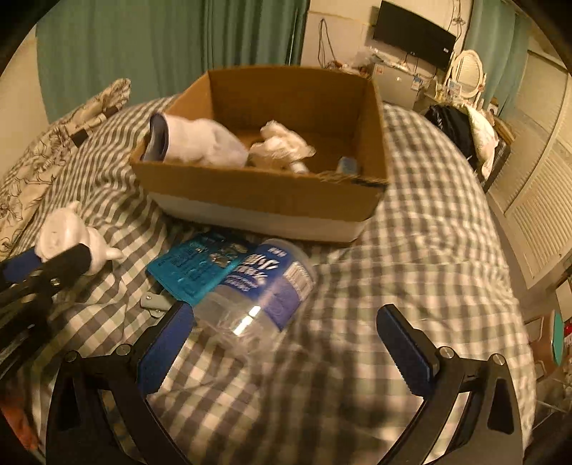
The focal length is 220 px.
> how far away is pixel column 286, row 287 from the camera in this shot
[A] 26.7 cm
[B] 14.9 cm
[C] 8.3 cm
B
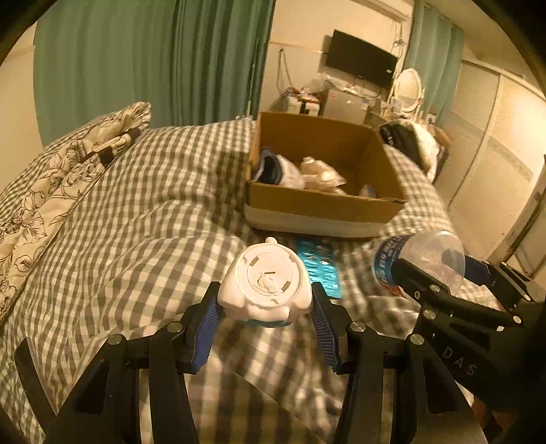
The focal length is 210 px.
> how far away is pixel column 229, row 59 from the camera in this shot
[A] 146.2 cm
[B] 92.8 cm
A
